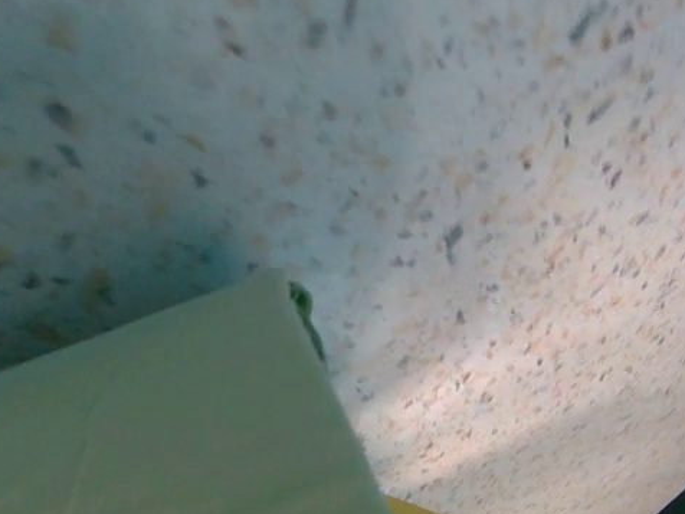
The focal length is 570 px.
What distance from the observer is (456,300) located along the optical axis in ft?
0.32

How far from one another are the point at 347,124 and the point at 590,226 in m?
0.06

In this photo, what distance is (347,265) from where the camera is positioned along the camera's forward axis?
0.08 metres

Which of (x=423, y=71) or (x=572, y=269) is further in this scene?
(x=572, y=269)

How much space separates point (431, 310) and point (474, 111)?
1.36 inches

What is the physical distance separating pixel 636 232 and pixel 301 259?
78 millimetres

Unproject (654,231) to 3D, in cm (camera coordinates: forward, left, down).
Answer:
(12.0, -6.4, -0.5)

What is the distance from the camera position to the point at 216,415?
0.161 ft

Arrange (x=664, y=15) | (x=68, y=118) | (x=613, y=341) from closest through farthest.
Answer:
(x=68, y=118) → (x=664, y=15) → (x=613, y=341)

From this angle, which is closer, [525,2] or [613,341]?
[525,2]

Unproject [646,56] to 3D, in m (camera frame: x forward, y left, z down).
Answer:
(0.084, -0.043, -0.028)

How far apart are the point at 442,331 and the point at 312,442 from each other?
5.7 centimetres

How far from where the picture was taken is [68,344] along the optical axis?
0.199 ft

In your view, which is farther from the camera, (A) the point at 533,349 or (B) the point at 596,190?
(A) the point at 533,349

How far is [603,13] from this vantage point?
0.07m

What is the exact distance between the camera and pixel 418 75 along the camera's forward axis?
65 millimetres

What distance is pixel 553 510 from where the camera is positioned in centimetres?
23.1

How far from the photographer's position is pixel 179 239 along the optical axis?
0.06 metres

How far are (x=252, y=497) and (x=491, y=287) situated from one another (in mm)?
67

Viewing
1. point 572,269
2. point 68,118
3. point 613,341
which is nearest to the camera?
point 68,118

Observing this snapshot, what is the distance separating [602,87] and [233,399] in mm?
68

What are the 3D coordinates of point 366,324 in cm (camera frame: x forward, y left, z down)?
(8.7, -0.4, 1.1)

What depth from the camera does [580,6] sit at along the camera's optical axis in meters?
0.07
